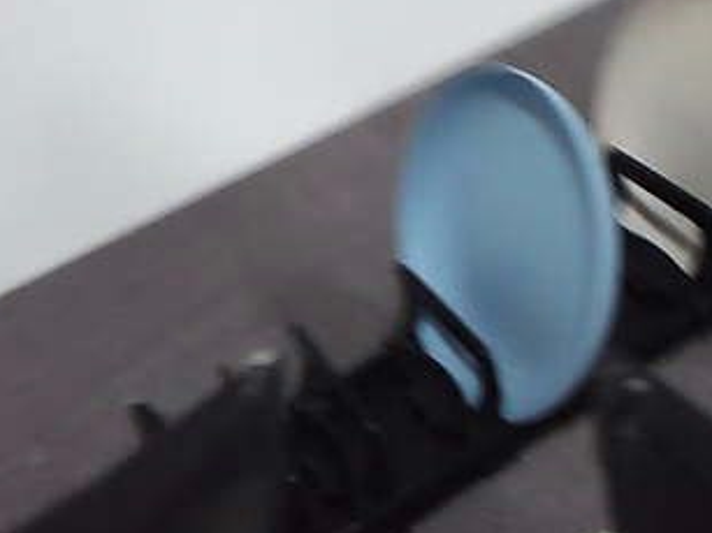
Measure the straight-line distance from the point at (281, 12) to the point at (110, 207). Measure in mm.
They're about 213 millimetres apart.
Depth estimate for the point at (502, 385), please. Measure in mm.
Around 592 millimetres.
Give me the direct distance from the point at (550, 348) to the point at (300, 381). Measure in mm.
I get 188 millimetres.
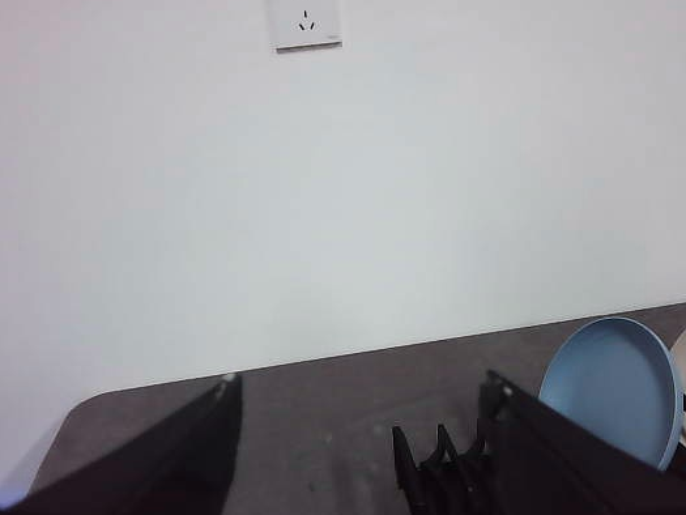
Measure the straight-line distance from the point at (605, 403) to the point at (494, 262). Measure in mm.
They're about 343 millimetres apart.
Depth estimate for the point at (448, 314), please. Measure in mm.
Around 961 millimetres.
Give me the direct distance from the point at (640, 369) to the point at (271, 361). Measure in mm.
I get 555 millimetres.
